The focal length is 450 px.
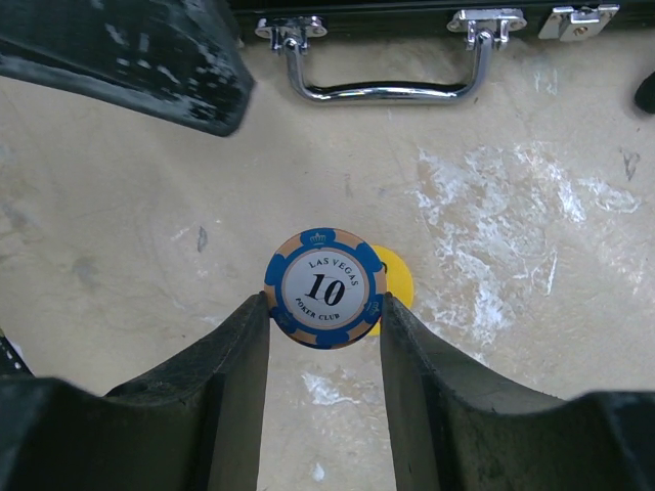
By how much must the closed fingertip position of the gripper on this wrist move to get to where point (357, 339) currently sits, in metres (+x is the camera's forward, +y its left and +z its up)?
(0.000, -0.011, -0.003)

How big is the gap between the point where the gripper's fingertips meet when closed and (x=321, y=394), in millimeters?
118

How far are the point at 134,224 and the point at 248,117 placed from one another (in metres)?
0.094

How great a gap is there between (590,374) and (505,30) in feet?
0.590

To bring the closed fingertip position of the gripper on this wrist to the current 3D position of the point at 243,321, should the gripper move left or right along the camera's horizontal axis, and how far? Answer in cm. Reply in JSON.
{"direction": "left", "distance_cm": 2.0}

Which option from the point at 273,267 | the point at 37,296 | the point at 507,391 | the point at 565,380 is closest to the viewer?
the point at 507,391

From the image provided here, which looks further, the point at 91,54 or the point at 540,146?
the point at 540,146

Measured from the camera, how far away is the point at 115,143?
0.270 metres

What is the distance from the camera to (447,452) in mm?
60

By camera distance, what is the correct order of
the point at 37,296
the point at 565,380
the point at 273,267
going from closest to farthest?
the point at 273,267, the point at 565,380, the point at 37,296

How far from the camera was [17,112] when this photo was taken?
279mm

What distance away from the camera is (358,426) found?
24.8cm

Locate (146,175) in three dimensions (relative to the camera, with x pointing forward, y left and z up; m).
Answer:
(0.267, 0.109, 0.042)

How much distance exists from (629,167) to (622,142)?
0.013 meters

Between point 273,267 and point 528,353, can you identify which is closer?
point 273,267

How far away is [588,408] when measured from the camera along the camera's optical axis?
3.4 cm

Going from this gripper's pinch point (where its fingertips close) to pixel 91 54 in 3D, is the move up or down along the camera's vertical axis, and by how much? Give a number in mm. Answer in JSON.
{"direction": "up", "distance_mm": 61}

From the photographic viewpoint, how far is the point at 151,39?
0.077m

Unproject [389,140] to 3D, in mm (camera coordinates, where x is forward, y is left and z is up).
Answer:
(247, -34, 58)

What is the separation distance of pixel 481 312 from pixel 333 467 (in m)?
0.121

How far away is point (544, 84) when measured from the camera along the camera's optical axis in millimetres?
236

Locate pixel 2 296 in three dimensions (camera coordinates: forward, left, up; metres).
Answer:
(0.280, 0.207, -0.032)

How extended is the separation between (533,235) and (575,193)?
0.101 ft

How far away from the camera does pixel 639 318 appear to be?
0.229 metres

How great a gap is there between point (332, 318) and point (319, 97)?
0.473ft

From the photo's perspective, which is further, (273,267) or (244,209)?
(244,209)

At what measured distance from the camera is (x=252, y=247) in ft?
0.845
